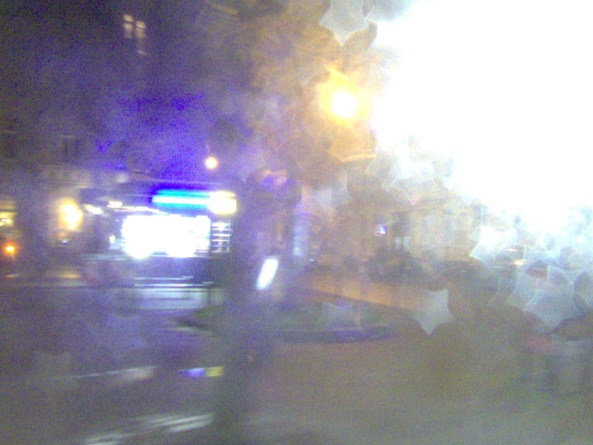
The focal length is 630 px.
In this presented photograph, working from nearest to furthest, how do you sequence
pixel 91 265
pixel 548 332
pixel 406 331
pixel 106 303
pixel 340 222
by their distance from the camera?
pixel 548 332, pixel 406 331, pixel 106 303, pixel 91 265, pixel 340 222

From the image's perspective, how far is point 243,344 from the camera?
27.6 ft

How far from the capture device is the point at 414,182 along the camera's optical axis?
40.1 metres

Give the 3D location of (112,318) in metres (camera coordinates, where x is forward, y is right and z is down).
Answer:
(10.89, -3.24, 1.62)

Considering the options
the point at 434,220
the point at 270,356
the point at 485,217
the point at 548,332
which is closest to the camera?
the point at 548,332

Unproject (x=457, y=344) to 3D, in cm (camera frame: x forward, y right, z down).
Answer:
(936, 235, 173)

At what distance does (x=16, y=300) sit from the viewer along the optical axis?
512 inches

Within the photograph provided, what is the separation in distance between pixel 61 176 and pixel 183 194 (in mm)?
19688

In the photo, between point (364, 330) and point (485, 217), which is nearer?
point (364, 330)

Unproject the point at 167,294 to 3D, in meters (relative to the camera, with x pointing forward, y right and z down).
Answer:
(15.77, -3.28, 1.75)

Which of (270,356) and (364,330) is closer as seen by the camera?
(270,356)

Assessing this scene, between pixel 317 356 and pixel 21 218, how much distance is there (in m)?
30.3

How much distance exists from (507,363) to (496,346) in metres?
1.28

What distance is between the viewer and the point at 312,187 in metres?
55.7

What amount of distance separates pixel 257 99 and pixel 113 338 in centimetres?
577

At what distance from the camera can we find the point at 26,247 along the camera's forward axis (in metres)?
34.0

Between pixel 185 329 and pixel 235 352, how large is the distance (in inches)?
78.1

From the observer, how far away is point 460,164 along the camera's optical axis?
35.7 m

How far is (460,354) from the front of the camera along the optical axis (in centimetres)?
863

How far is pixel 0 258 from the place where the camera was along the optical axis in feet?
86.9

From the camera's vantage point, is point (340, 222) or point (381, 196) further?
point (340, 222)

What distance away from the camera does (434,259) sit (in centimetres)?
3711

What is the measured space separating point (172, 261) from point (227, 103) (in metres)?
15.3
